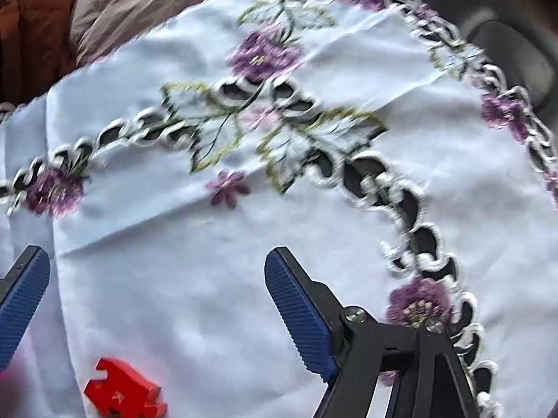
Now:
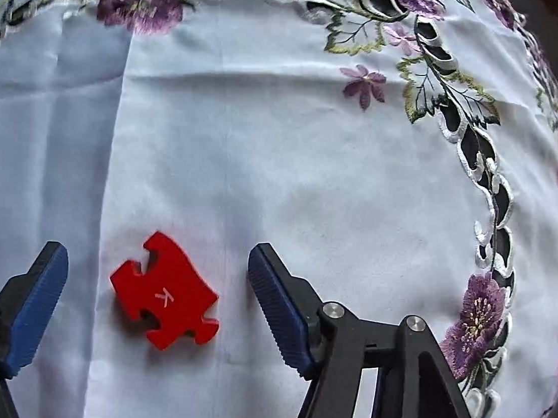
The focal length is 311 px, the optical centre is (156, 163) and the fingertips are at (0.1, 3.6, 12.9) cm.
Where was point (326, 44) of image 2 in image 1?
[191, 166]
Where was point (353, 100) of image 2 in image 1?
[221, 206]
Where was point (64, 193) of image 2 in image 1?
[46, 346]
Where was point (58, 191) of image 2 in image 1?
[41, 346]
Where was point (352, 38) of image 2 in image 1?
[213, 147]
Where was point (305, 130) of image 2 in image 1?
[188, 250]
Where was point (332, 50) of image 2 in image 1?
[197, 169]
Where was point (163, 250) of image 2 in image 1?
[110, 367]
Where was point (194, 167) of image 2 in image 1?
[117, 307]
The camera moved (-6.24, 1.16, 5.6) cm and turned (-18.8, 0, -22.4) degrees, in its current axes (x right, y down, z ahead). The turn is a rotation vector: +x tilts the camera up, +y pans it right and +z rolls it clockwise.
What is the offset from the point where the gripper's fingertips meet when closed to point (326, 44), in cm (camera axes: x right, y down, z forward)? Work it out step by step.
Match in image 1: (191, 166)
Lens distortion: too large to triangulate
Depth ≈ 14.8 cm
Right of the camera ≈ 9.7 cm
Down from the camera ≈ -6.8 cm
Offset = (right, down, depth) - fingertips = (9.7, -6.8, 14.8) - (0.1, 3.6, 12.9) = (9.6, -10.4, 1.9) cm
Is that point where the fingertips would close? no
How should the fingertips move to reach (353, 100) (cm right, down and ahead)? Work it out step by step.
Match in image 1: (221, 206)
Lens distortion: too large to triangulate
Depth ≈ 13.5 cm
Right of the camera ≈ 10.2 cm
Down from the camera ≈ -3.3 cm
Offset = (right, down, depth) - fingertips = (10.2, -3.3, 13.5) - (0.1, 3.6, 12.9) = (10.1, -6.9, 0.6) cm
Is that point where the fingertips would close? no
